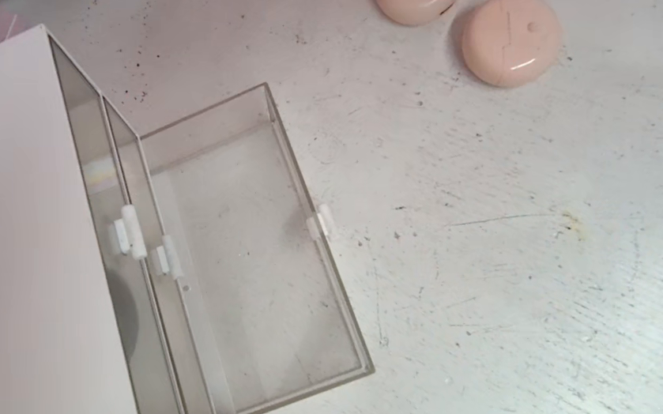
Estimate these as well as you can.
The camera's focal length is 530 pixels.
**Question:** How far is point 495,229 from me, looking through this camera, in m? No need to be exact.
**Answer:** It's 0.31 m away.

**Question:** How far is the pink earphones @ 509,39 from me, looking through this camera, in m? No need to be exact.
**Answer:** It's 0.32 m away.

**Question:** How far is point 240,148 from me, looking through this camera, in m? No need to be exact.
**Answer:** It's 0.33 m away.

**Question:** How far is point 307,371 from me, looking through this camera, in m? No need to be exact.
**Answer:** It's 0.29 m away.

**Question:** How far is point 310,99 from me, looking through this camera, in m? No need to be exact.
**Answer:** It's 0.33 m away.

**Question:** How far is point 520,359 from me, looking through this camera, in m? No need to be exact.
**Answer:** It's 0.29 m away.

